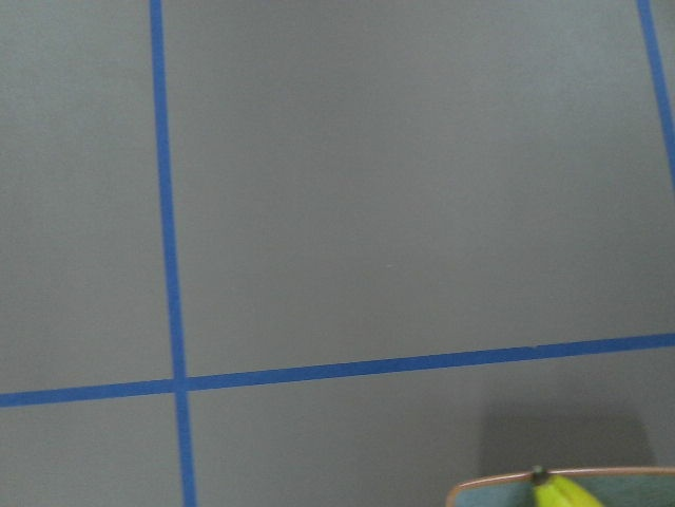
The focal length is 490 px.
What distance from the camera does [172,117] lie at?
394mm

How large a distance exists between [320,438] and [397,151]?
229mm

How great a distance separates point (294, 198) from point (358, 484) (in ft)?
0.727

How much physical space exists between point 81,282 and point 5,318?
0.065 m

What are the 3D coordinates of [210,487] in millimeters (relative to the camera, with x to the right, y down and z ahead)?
(-95, 172, 364)

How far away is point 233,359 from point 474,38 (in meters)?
0.321

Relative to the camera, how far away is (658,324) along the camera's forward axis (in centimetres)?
37.3

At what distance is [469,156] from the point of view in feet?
1.276

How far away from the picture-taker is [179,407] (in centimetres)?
37.0

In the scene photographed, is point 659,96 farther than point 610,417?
Yes

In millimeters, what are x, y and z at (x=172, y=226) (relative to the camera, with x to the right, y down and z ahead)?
(-130, -23, 385)

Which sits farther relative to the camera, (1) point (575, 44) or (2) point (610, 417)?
(1) point (575, 44)

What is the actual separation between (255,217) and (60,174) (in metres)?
0.160

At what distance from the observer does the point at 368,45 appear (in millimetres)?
400

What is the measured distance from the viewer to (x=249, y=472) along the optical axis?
365 mm

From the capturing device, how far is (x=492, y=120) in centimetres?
39.2

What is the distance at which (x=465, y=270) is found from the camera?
379mm

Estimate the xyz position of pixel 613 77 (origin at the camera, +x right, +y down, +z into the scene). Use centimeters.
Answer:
(22.4, -14.4, 39.5)

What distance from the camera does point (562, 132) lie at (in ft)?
1.281

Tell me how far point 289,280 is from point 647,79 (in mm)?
331

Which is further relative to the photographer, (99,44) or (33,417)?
(99,44)
